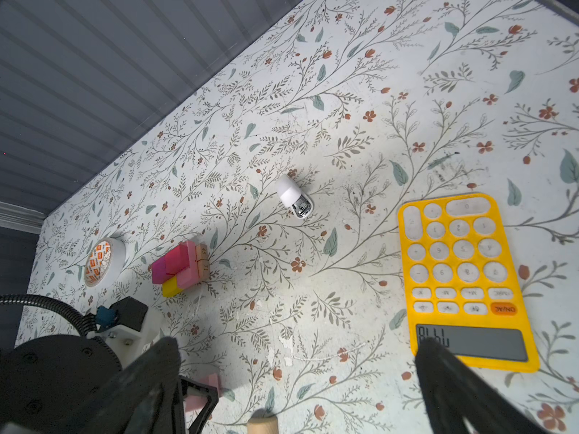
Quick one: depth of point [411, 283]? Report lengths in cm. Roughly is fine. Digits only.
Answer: 23
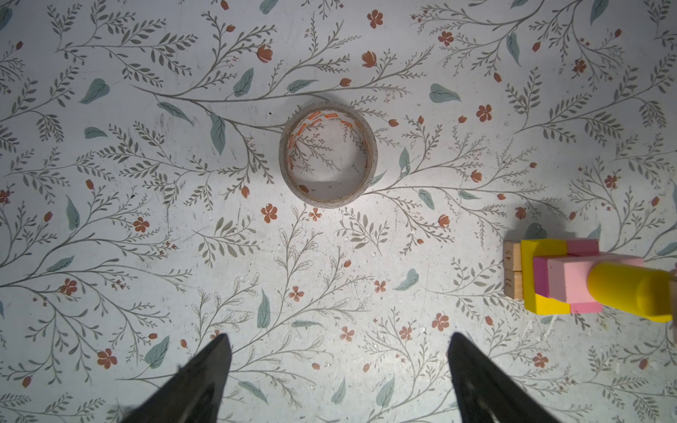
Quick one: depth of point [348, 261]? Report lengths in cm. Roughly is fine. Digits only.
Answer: 24
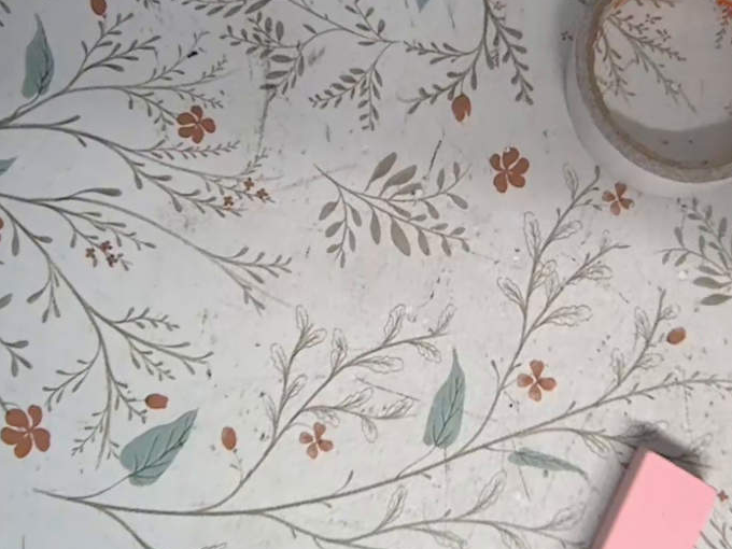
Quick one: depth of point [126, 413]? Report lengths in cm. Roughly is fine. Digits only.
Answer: 30
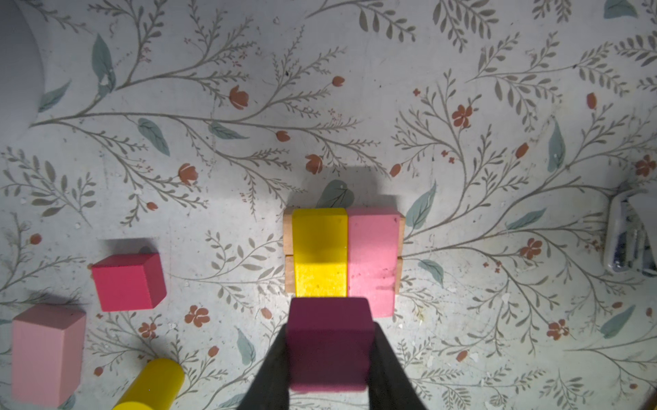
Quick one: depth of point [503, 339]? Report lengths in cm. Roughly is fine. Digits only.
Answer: 18
